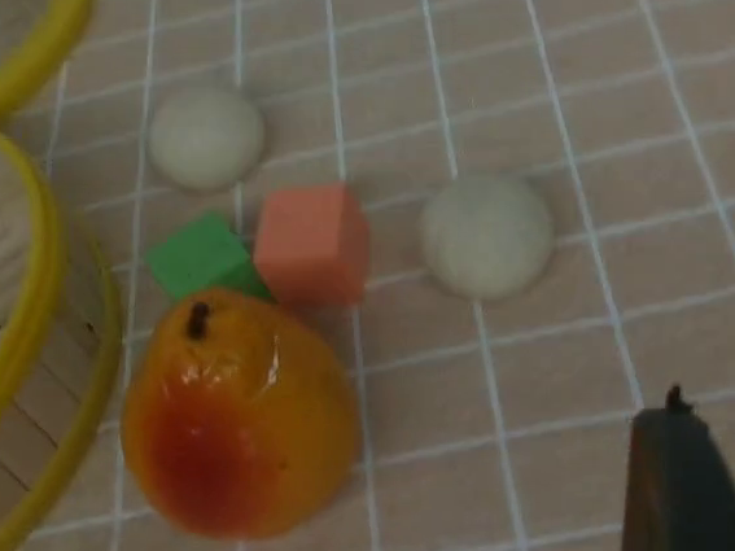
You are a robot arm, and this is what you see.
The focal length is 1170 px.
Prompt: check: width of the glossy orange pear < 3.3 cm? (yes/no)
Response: no

